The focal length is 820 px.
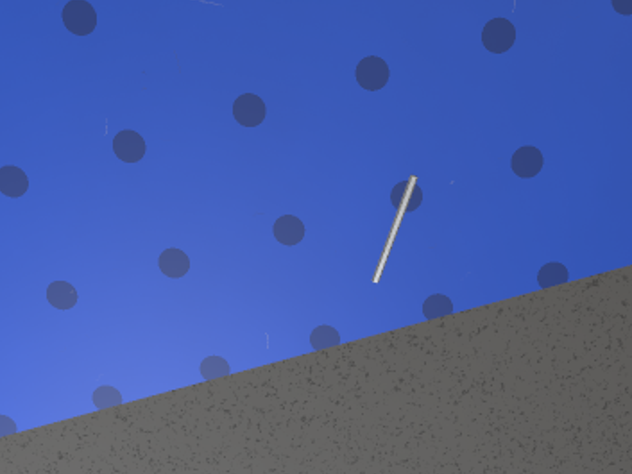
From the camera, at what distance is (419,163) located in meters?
0.319

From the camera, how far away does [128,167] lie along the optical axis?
1.069 feet

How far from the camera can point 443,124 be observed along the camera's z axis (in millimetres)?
315

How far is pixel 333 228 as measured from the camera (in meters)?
0.327

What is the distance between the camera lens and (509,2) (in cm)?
30.3
